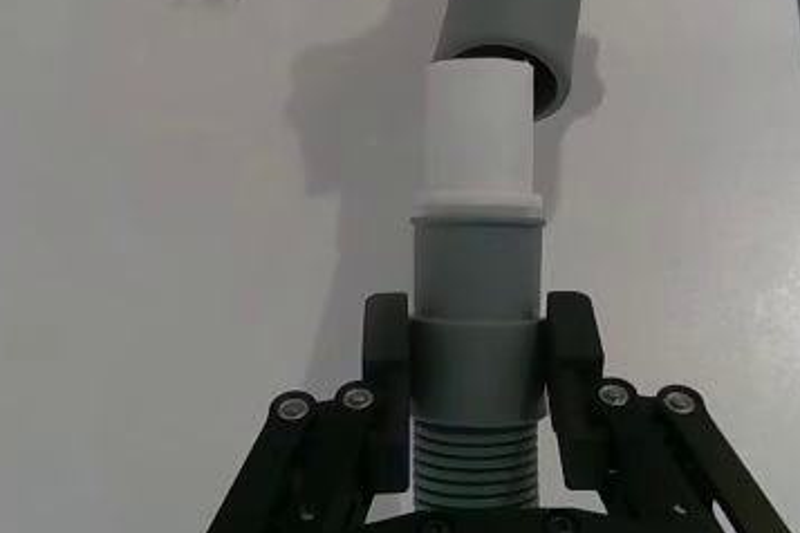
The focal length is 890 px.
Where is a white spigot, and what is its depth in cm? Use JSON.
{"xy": [480, 135], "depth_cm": 17.2}
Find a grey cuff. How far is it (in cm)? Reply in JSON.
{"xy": [476, 267], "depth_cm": 16.9}
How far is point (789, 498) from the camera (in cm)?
23.4
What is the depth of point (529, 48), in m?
0.18
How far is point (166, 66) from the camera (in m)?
0.33
